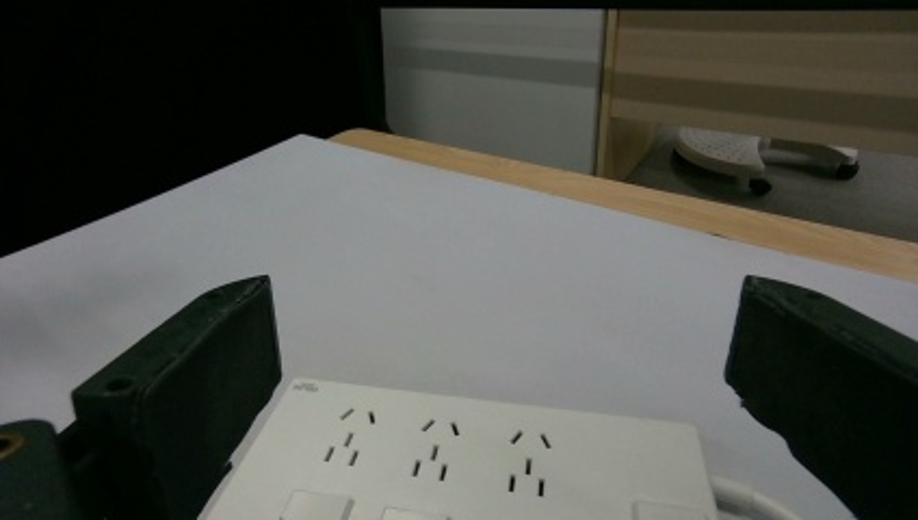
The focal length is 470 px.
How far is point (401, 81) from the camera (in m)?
1.822
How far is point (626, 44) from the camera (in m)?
1.342
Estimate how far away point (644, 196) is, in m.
0.487
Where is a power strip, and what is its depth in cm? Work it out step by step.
Pixel: (364, 453)
Endpoints: (250, 449), (700, 449)
Size in pixels = 700 - 250 = 450 px
Real size ≈ 21.2 cm
Distance = focal length · real size / size in pixels = 470 · 21.2 / 450 = 22.1 cm
